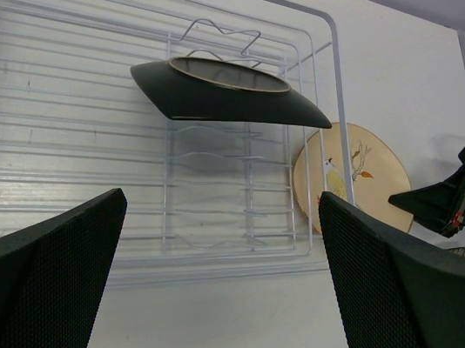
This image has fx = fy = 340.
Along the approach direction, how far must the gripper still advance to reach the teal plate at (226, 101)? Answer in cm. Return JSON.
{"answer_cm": 13.2}
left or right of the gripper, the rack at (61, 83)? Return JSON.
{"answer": "left"}
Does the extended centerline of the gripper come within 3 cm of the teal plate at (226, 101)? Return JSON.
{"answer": false}
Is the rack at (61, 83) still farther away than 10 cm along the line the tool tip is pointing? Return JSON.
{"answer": true}
